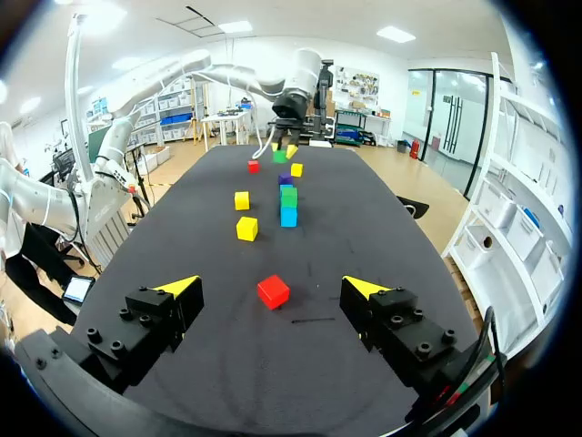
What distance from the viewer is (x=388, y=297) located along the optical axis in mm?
65

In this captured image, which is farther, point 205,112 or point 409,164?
point 205,112

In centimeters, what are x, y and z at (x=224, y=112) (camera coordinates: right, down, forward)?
(-78.0, -143.1, 243.0)

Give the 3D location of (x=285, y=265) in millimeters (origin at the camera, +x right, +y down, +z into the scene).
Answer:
(12, 86, 300)

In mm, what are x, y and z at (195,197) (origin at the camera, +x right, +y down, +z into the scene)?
(-219, -39, 473)

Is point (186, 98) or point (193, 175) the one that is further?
point (186, 98)

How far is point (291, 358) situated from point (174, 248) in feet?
0.899

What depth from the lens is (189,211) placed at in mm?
418

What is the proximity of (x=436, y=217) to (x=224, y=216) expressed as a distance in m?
2.415

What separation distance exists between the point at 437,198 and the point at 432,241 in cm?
118.6

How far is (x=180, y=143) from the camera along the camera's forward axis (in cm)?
395.2

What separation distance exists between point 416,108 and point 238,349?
5.535 meters

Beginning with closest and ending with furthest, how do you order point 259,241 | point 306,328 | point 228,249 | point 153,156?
point 306,328, point 228,249, point 259,241, point 153,156

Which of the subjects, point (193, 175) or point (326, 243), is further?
point (193, 175)

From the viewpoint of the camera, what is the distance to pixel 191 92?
136.55 inches

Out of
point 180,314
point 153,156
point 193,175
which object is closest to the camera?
point 180,314

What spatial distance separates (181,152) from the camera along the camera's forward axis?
334.0 cm

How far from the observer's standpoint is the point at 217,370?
0.157 m

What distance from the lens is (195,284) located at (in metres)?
0.092

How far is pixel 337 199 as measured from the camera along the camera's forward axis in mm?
472

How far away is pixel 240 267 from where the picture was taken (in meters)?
0.295

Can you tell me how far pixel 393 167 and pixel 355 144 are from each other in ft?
3.927

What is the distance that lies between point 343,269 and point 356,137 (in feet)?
14.075
